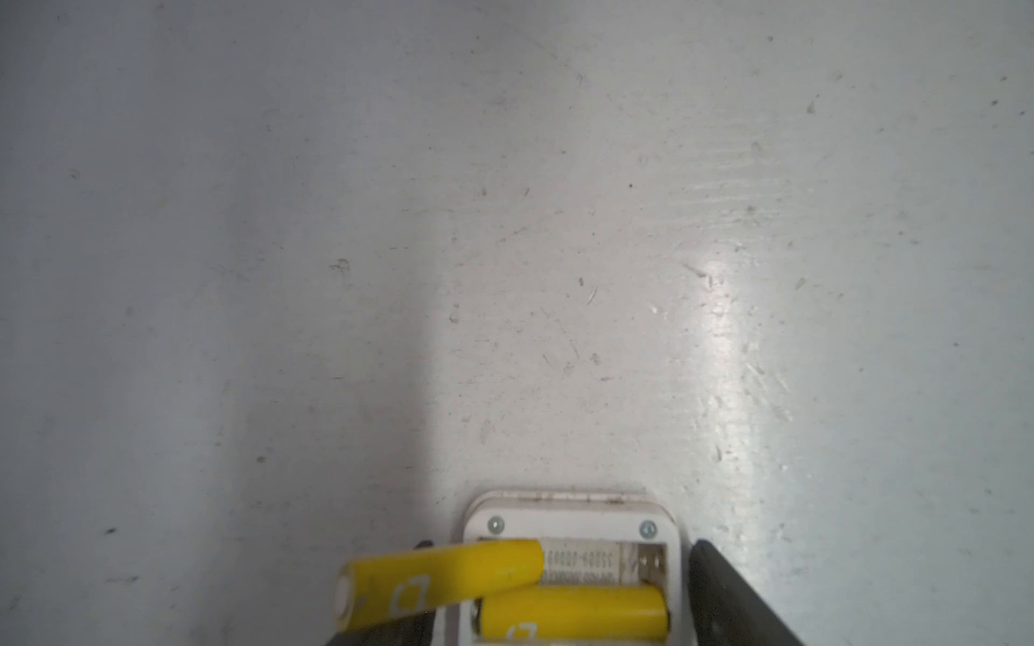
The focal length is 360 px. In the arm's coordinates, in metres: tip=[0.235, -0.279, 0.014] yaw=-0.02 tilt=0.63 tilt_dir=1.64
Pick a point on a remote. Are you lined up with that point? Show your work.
Remote: at (571, 517)
Where the gripper would land if lowered straight down: (553, 563)
Gap right in the image ≈ 0.005 m
Gap up in the image ≈ 0.012 m
Image right, in the arm's axes = (cos(yaw), sin(yaw)) = (cos(-0.02), sin(-0.02)) = (1.000, -0.020)
Image up, in the arm's axes = (-sin(yaw), cos(yaw)) = (0.020, 1.000)
Move = gap right × image right + gap up × image up = 0.005 × (1.000, -0.020) + 0.012 × (0.020, 1.000) = (0.005, 0.012) m
New position = tip + move = (0.235, -0.279) + (0.005, 0.012) = (0.240, -0.267) m
Distance to move = √(0.005² + 0.012²) = 0.013 m
Lined up (within 0.02 m)? 0.013 < 0.02, so yes
